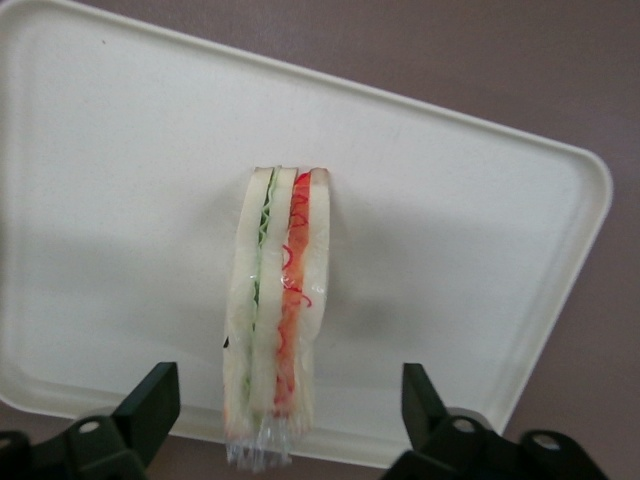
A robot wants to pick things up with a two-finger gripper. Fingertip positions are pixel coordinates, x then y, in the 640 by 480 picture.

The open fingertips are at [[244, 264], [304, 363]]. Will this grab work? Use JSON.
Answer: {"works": false, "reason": "too_narrow"}

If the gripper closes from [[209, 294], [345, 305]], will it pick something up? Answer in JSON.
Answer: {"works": true}

